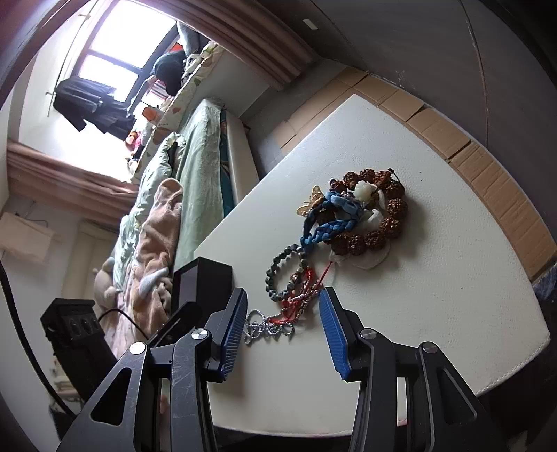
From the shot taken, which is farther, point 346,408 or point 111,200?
point 111,200

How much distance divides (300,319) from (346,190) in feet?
0.468

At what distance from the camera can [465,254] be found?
0.116 m

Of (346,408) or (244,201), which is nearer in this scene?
(346,408)

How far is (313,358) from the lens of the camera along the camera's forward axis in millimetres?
186

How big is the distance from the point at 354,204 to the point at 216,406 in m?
0.353

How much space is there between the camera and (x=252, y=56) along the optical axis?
1.020 m

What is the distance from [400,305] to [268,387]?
0.175 meters

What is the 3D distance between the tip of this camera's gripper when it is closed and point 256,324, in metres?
0.146

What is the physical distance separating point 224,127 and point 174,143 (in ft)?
1.124

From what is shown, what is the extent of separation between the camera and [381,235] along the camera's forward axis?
164mm

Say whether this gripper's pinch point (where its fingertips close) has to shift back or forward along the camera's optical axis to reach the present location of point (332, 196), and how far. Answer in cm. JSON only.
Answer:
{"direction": "forward", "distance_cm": 5.4}

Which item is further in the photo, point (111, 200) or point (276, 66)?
point (111, 200)

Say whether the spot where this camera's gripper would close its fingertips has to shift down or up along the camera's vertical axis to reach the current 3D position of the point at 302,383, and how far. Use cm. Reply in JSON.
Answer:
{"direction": "down", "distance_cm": 11.0}

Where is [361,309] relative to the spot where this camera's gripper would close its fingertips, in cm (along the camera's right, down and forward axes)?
(6.8, 2.5, 4.2)

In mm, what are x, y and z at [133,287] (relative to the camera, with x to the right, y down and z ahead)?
(-411, 134, 483)

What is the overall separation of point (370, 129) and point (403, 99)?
2.446 feet

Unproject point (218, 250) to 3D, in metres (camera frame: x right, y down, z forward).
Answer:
(-0.114, 0.019, 0.374)

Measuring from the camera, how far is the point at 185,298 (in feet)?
1.129

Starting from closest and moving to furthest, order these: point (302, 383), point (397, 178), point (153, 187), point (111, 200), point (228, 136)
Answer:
point (397, 178) → point (302, 383) → point (153, 187) → point (228, 136) → point (111, 200)

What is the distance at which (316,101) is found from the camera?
1.052m

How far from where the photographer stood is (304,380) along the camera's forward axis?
18.4 centimetres

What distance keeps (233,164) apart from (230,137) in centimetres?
30.1

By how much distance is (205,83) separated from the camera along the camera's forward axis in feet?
3.981

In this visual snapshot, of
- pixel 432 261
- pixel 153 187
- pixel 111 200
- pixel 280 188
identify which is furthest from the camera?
pixel 111 200

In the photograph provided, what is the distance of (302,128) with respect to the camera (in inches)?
41.54

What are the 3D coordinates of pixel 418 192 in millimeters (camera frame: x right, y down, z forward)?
(120, -41, 158)
